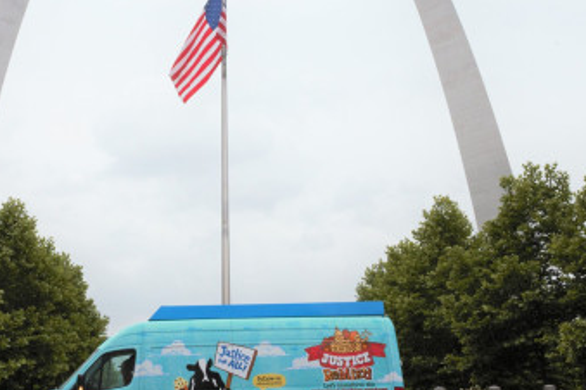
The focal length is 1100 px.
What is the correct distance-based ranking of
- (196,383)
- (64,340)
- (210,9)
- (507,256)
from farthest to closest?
(64,340) > (507,256) > (210,9) > (196,383)

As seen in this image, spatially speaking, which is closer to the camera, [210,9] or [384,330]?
[384,330]

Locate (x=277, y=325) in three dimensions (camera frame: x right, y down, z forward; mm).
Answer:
(-287, 2309, 19666)

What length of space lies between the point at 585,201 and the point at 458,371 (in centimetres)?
1214

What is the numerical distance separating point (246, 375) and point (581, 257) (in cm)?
2104

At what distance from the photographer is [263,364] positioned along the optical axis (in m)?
19.3

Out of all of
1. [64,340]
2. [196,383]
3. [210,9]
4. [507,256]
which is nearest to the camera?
[196,383]

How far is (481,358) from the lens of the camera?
43.2m

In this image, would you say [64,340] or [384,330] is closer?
[384,330]

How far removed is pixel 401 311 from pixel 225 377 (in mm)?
31353

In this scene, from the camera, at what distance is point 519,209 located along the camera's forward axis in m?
43.8

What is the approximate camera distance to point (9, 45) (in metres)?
49.7

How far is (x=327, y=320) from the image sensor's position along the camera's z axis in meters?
19.7

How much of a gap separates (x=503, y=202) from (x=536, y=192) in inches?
52.8

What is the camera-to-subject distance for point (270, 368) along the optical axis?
63.4 feet

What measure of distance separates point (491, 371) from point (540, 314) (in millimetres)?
3052

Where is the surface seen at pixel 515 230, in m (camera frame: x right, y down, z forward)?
(8.69, 1.36, 43.81)

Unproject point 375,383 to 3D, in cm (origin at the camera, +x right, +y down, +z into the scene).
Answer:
(142, 326, 1931)

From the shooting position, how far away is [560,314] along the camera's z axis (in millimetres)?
42233

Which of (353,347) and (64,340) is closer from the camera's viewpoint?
(353,347)

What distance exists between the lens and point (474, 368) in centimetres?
4401

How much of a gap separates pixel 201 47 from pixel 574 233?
1478 cm

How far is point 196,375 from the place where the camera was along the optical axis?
761 inches
